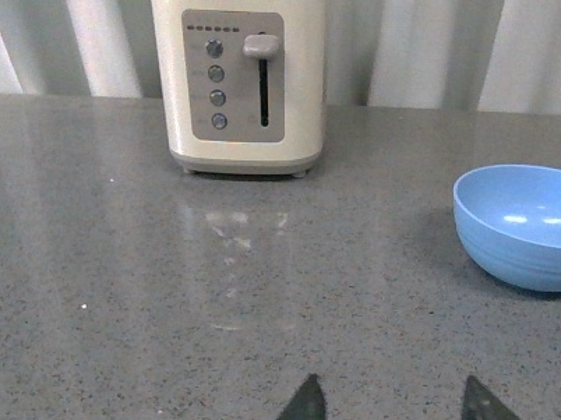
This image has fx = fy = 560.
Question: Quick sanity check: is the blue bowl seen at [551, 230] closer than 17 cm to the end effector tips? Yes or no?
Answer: no

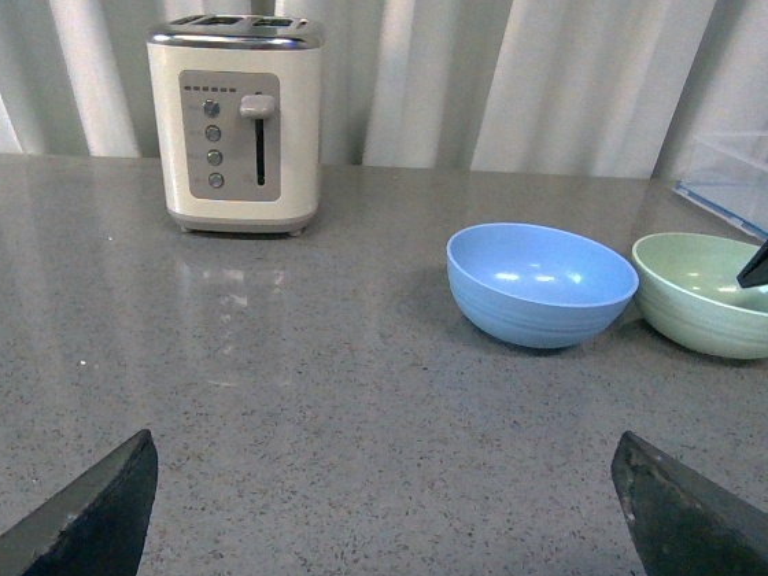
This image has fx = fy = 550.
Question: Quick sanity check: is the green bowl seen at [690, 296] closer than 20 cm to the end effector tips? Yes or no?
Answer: no

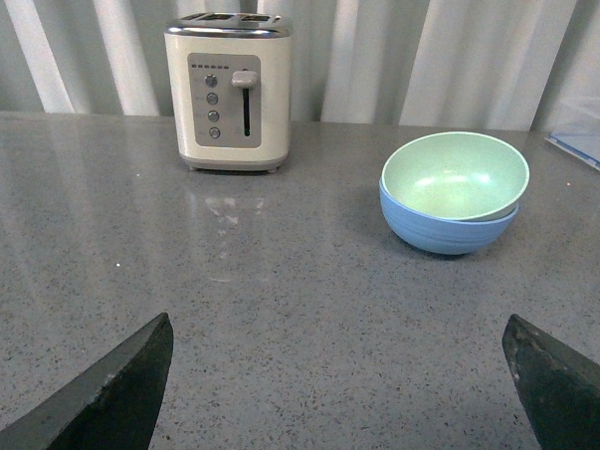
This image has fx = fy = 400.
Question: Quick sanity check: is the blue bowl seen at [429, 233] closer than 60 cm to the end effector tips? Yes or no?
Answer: yes

